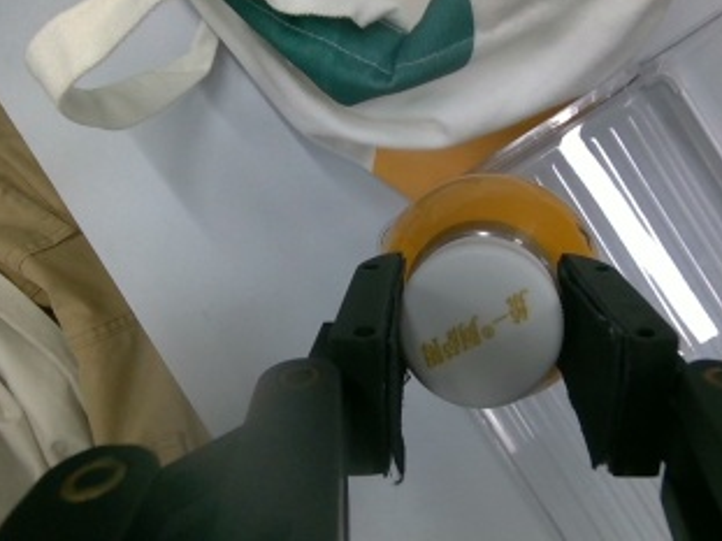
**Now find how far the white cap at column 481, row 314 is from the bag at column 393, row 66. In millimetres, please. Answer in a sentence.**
The real-world distance between the bag at column 393, row 66 and the white cap at column 481, row 314 is approximately 111 millimetres.

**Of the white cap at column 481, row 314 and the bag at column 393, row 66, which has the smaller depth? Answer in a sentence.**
Comparing the white cap at column 481, row 314 and the bag at column 393, row 66, the smaller distance from the camera belongs to the white cap.

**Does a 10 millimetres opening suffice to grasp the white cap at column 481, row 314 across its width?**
Nope

